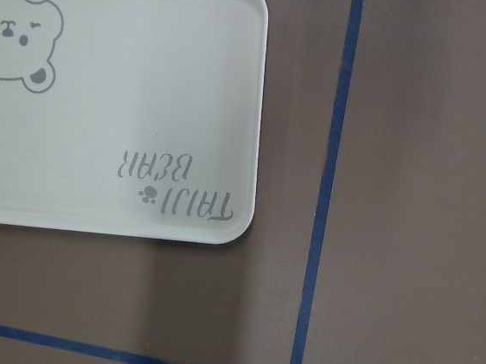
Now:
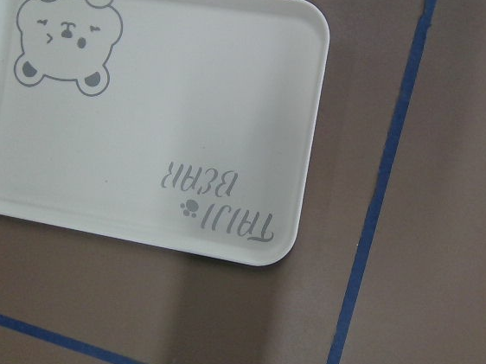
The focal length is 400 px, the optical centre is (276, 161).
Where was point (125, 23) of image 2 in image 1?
[66, 17]
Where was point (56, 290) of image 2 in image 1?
[24, 288]
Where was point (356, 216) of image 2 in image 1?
[311, 187]
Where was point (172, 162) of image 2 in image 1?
[126, 152]
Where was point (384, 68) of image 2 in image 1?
[325, 40]
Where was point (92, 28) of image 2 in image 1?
[32, 25]
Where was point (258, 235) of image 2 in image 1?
[218, 214]
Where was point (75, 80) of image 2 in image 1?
[21, 78]
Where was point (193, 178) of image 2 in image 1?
[148, 165]
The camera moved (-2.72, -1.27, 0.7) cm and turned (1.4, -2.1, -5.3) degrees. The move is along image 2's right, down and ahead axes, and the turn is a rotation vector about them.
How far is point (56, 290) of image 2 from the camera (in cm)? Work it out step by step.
Match in image 1: (24, 288)
Lens distortion: small
Corrected for the turn = (24, 288) rotated by (-1.4, 2.1, 5.3) degrees = (31, 273)
Parallax in x = 31 - 56 = -25 px
Pixels from centre = 31 - 276 = -245 px
Depth = (focal length * move right - pixels from centre * move ahead) / parallax = (400 * (-2.72) - (-245) * 0.7) / (-25) = (-1088 - (-171.5)) / (-25) = -916.5 / (-25) = 36.7 cm
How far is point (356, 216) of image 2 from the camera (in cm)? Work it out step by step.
Match in image 1: (311, 187)
Lens distortion: small
Corrected for the turn = (311, 187) rotated by (-1.4, 2.1, 5.3) degrees = (323, 201)
Parallax in x = 323 - 356 = -33 px
Pixels from centre = 323 - 276 = 47 px
Depth = (focal length * move right - pixels from centre * move ahead) / parallax = (400 * (-2.72) - 47 * 0.7) / (-33) = (-1088 - 32.9) / (-33) = -1120.9 / (-33) = 34.0 cm
